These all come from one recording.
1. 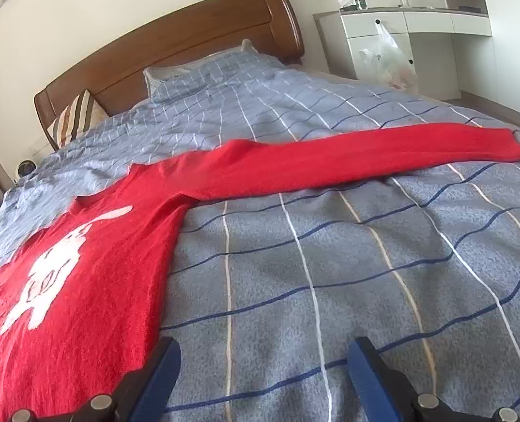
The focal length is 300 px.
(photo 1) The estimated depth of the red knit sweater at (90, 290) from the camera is 8.1 inches.
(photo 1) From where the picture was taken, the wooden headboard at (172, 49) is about 62.6 inches away.
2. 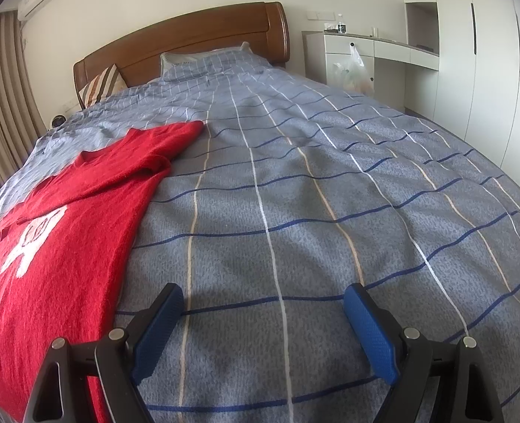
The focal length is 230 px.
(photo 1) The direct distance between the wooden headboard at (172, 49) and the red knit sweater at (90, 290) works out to 70.8 inches.
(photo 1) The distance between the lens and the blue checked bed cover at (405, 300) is 5.2 inches.
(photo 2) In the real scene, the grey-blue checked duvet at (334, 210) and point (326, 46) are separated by 62.2 inches, point to point.
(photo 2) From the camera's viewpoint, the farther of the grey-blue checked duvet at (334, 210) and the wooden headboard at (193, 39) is the wooden headboard.
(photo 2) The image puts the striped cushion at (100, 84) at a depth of 49.9 inches.
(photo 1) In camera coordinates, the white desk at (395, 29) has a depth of 52.8 inches.
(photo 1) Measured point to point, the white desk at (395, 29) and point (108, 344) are 72.9 inches apart.
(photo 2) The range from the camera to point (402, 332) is 2.4 inches.
